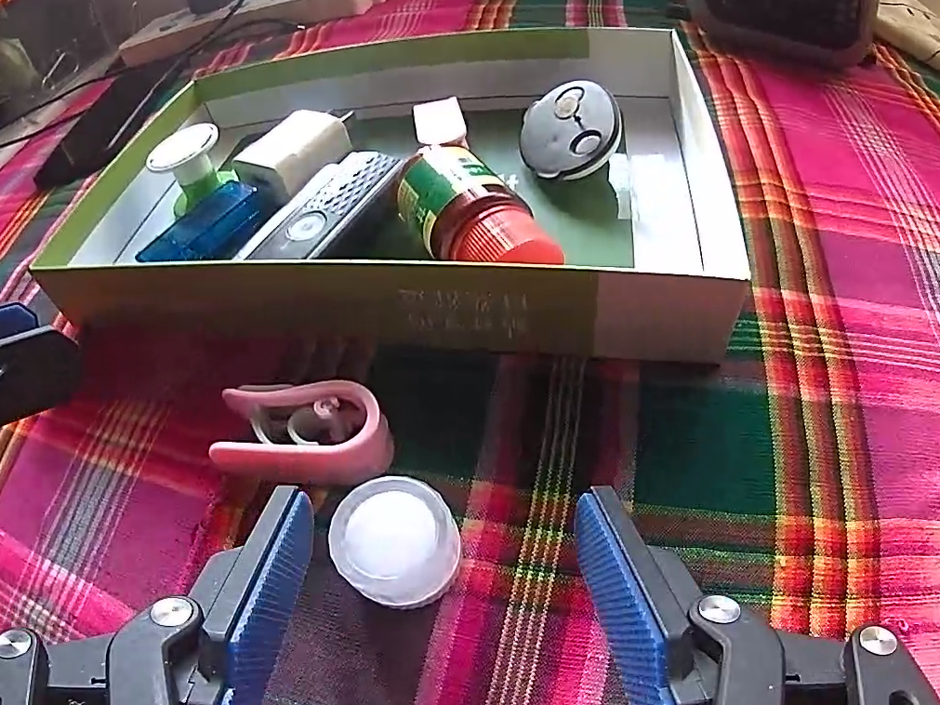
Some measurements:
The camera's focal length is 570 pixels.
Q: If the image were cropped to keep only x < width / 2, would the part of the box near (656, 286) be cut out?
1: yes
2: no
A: 1: yes
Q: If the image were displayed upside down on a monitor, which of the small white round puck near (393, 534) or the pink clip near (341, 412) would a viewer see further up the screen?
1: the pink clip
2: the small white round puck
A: 2: the small white round puck
